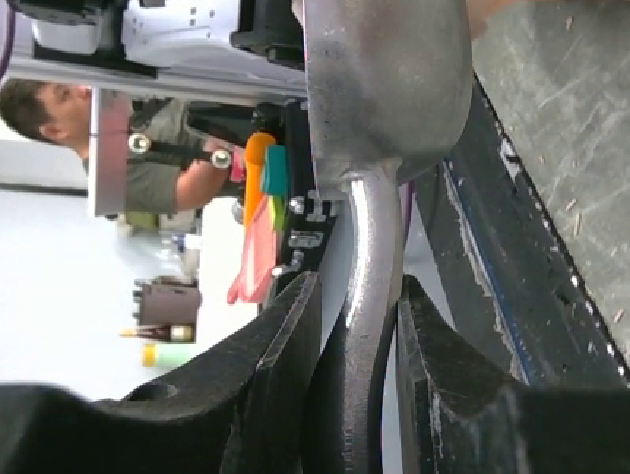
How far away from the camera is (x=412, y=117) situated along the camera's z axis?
0.421 ft

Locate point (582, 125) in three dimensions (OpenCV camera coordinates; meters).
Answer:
(0.131, -0.055, 0.267)

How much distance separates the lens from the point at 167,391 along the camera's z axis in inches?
2.93

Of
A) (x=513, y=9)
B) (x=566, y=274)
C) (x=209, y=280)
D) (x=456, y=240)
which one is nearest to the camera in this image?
(x=566, y=274)

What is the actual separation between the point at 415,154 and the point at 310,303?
4.2cm

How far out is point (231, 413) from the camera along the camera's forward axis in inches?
2.63

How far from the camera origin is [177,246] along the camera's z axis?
10.417 ft

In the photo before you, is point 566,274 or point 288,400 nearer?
point 288,400

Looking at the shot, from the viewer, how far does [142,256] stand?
3.21 m

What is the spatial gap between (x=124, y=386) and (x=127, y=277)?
654mm

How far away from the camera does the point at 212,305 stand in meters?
2.62

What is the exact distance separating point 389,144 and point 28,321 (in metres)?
3.02

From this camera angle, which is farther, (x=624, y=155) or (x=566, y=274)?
(x=566, y=274)

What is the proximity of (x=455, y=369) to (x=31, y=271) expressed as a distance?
325.8 centimetres

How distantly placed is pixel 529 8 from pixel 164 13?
1.164ft

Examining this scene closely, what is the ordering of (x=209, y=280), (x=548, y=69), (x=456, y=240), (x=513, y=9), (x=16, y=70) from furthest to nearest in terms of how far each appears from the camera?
(x=209, y=280) > (x=16, y=70) > (x=456, y=240) > (x=513, y=9) > (x=548, y=69)

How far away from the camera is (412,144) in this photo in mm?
131

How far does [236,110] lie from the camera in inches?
35.34

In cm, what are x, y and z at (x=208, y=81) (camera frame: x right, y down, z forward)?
(-14.7, -21.8, 81.3)

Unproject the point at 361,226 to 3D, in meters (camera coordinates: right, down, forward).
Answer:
(0.011, -0.003, 0.131)

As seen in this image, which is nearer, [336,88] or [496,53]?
[336,88]

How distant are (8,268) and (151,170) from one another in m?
1.96

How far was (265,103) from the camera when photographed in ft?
2.76
